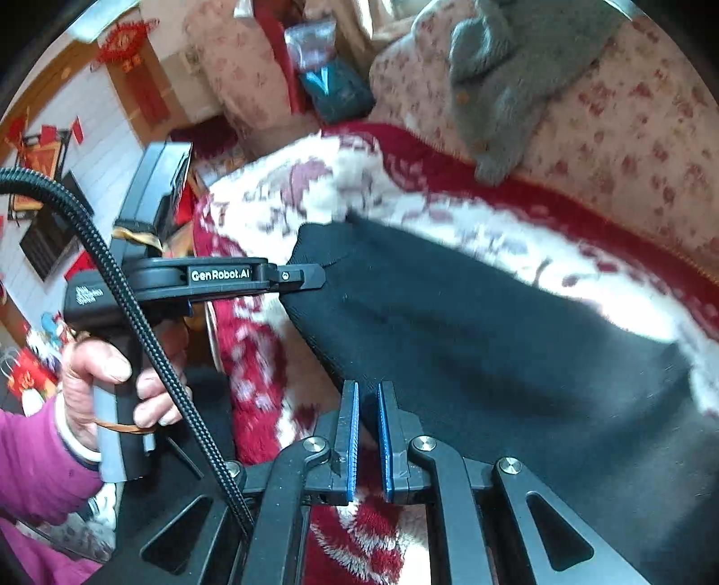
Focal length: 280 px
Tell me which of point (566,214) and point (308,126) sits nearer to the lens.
Point (566,214).
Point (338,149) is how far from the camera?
~47.9 centimeters.
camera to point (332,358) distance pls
~15.1 centimeters.
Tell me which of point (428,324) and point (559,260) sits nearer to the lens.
Point (428,324).
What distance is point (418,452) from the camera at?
~7.3 centimeters.
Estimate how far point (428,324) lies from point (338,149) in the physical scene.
~48.1 centimeters.
